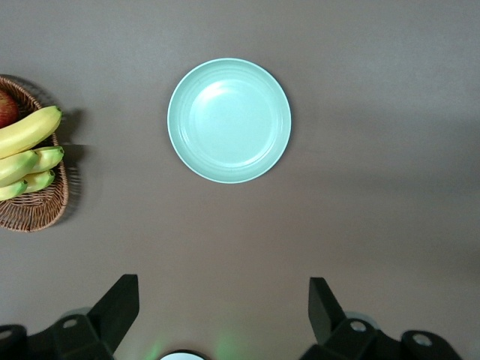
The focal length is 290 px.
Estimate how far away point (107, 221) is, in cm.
56.1
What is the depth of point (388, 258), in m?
0.56
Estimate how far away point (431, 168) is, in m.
0.50
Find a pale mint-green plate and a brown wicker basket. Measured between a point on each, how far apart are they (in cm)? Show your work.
Pale mint-green plate: at (229, 121), depth ≈ 48.5 cm
Brown wicker basket: at (32, 211), depth ≈ 54.9 cm
Offset across the image ≈ 40.9 cm
Depth offset = 54.9 - 48.5 = 6.4 cm
Distance = √(offset across the image² + depth offset²) = √(40.9² + 6.4²) = 41.4 cm
